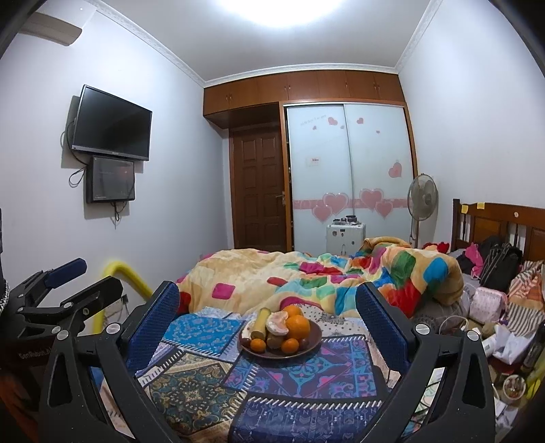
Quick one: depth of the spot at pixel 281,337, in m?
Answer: Estimated at 0.40 meters.
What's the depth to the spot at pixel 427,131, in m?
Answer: 1.49 meters, roughly.
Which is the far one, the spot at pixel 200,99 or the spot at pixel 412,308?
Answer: The spot at pixel 200,99, by depth.
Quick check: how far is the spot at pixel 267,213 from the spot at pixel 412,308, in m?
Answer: Looks like 2.52 meters.
